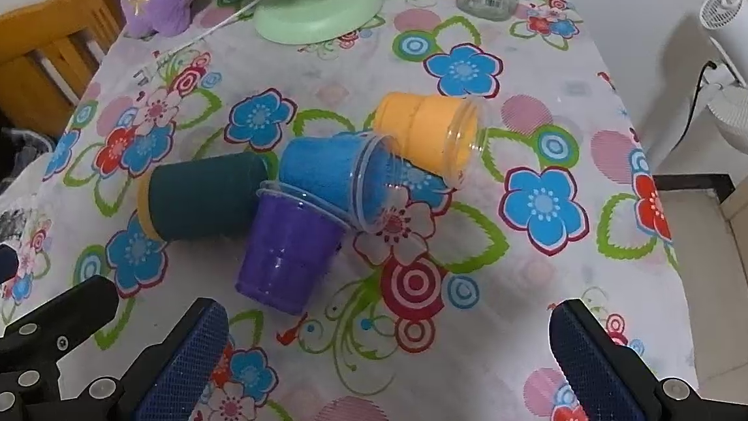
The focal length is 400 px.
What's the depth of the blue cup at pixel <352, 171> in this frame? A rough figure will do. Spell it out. twenty-eight centimetres
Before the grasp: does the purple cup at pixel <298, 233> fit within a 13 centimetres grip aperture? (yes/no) yes
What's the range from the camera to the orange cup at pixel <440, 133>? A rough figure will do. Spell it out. twenty-nine centimetres
